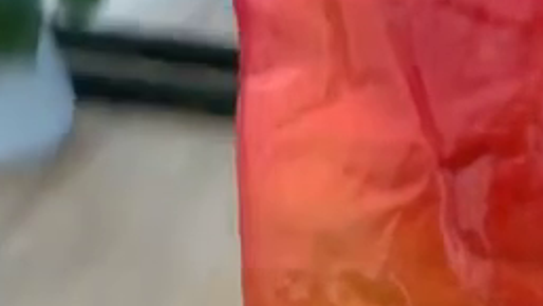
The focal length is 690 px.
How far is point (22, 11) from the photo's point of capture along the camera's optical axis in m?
0.416

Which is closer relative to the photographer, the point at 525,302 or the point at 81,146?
the point at 525,302

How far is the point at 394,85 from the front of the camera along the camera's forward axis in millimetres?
69

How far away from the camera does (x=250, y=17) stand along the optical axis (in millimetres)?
79

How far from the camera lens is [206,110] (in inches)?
21.45

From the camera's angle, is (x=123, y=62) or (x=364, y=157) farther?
(x=123, y=62)

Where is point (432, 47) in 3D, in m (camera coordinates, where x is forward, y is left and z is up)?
(0.068, -0.016, 0.011)

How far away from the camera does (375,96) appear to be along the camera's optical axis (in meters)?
0.069

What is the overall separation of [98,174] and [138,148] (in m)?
0.034

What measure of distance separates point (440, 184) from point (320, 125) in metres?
0.014

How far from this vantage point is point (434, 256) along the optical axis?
6.5 centimetres

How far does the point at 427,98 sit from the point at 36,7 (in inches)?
15.23

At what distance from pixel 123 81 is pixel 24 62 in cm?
9.6

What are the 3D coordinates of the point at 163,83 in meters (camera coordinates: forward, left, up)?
(0.557, 0.077, 0.050)

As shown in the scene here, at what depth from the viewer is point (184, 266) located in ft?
1.436

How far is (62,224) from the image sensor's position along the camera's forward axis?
1.582 feet

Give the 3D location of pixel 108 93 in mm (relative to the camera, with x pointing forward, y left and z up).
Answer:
(573, 120, 43)

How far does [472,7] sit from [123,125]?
1.641 ft

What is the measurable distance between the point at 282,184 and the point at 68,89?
48.7 centimetres

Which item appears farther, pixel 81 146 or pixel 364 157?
pixel 81 146

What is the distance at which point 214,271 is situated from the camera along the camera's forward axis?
0.433m
